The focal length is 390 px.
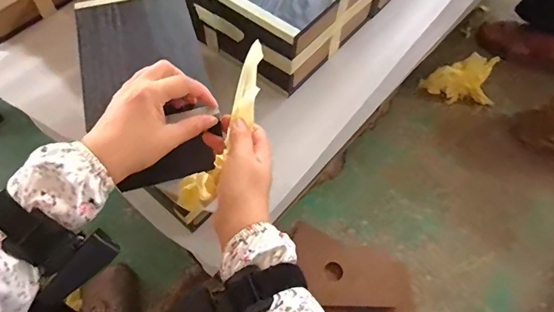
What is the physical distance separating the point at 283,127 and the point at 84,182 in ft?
0.89

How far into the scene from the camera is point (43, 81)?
21.61 inches

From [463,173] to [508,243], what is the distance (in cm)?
17.9

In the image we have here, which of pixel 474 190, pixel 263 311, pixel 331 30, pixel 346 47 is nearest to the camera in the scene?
pixel 263 311

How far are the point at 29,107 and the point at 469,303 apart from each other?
0.85 m

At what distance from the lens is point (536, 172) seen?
94.4cm

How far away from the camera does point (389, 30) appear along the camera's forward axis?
2.048 feet

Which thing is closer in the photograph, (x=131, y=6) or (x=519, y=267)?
(x=131, y=6)

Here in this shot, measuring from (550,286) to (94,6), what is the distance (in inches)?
38.71

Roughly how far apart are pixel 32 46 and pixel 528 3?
120.0 cm

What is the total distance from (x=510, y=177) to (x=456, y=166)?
0.416 ft

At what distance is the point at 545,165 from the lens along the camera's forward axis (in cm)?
94.9

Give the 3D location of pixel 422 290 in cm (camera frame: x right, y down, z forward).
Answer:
(29.7, 27.6, 80.8)

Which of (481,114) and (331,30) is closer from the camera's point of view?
(331,30)

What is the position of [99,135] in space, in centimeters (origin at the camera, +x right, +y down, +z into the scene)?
(-15.3, -1.7, 33.1)

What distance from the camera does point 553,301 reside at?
0.81 m

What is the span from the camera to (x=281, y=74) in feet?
1.67

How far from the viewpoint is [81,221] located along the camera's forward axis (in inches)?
12.19

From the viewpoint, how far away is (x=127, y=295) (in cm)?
73.9

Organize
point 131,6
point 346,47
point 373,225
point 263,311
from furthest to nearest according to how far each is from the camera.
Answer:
point 373,225 > point 346,47 > point 131,6 > point 263,311

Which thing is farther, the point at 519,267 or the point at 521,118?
the point at 521,118

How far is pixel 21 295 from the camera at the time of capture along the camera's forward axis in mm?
289

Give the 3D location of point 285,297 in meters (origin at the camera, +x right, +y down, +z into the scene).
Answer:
(0.006, 0.107, 0.296)
